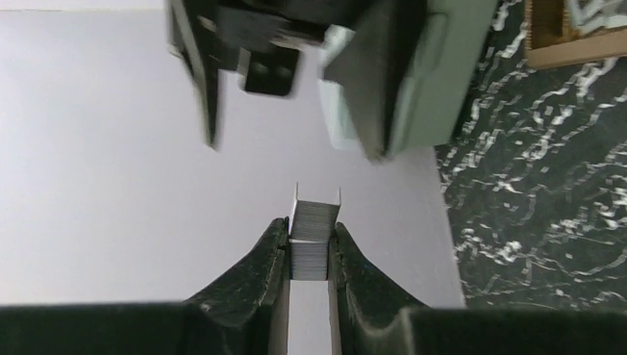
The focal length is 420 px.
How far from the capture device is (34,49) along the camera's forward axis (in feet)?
2.662

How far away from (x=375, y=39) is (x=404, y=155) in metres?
0.646

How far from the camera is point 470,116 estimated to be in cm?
66.1

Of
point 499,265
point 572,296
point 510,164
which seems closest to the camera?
point 572,296

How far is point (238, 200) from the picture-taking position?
755mm

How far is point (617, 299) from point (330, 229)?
0.405 meters

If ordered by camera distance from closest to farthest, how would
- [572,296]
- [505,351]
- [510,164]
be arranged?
[505,351] → [572,296] → [510,164]

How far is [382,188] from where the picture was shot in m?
0.789

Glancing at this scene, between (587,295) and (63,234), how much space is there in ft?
2.518

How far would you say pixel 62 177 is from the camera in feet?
2.424

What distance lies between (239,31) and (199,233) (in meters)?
0.563

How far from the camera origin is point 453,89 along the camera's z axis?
2.115 feet

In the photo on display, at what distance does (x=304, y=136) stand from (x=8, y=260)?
1.800ft

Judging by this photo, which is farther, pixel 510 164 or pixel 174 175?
pixel 174 175

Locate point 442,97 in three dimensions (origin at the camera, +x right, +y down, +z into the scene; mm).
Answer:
(203, -125, 650)

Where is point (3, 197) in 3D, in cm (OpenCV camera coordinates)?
(-53.7, 3.5, 71.6)

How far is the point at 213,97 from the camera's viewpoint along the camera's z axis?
0.155 meters

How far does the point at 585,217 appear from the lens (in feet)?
1.414

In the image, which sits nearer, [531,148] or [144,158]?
[531,148]

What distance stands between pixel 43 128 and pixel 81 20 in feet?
0.798

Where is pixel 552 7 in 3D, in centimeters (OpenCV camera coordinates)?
(25.0, -17.8, 42.9)

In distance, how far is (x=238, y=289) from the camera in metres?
0.084

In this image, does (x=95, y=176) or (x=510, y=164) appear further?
(x=95, y=176)
